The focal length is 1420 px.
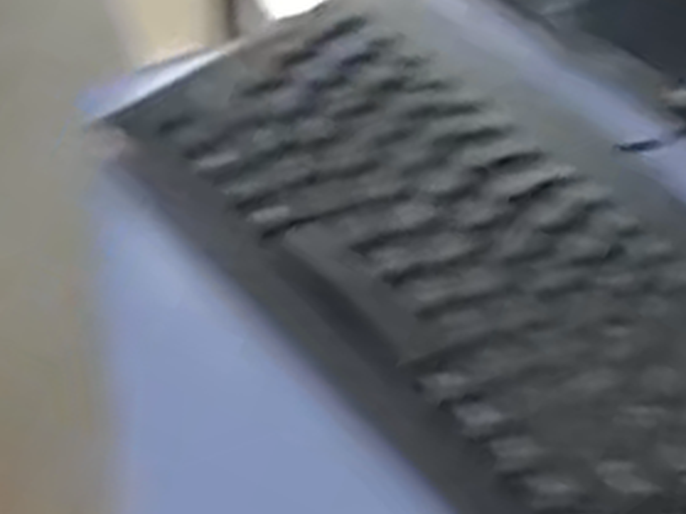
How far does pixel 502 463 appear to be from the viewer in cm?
44.9

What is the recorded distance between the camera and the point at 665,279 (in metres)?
0.492

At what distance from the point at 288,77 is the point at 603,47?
0.457 ft

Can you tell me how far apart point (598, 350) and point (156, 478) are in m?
0.153

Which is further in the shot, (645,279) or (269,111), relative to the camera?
(269,111)

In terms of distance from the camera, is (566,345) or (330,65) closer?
(566,345)

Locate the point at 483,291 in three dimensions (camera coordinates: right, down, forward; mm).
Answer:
(49, 12, 491)

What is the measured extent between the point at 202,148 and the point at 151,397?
0.332 ft

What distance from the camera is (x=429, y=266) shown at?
497 mm

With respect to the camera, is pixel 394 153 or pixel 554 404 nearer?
pixel 554 404

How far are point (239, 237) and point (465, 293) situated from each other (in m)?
0.083

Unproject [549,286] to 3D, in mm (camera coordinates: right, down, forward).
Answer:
(72, 10, 490)

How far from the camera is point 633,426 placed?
0.454m

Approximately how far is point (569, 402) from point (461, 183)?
9.7cm

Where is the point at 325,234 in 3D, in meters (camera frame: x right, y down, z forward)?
(-0.006, -0.008, 0.505)

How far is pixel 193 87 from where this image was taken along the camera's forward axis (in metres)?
0.557

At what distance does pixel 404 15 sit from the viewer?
0.572 meters

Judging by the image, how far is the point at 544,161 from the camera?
0.518 meters

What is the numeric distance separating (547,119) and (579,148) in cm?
1.8

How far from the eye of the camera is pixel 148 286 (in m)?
0.502

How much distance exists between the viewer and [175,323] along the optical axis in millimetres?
495
